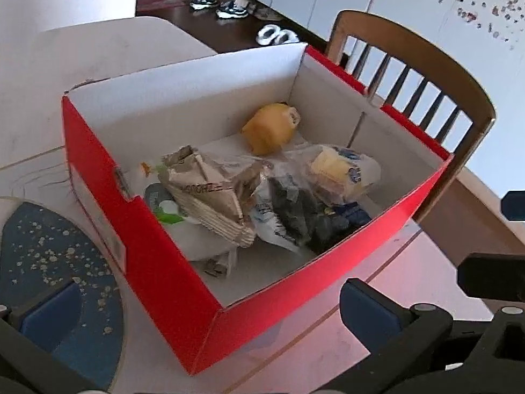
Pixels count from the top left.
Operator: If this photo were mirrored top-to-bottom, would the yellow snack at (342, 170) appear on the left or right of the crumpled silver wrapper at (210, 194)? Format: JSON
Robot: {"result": "right"}
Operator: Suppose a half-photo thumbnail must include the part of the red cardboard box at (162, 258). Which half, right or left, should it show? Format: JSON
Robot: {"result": "left"}
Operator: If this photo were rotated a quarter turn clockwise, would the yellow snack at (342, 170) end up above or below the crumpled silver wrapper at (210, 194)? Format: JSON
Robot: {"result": "below"}
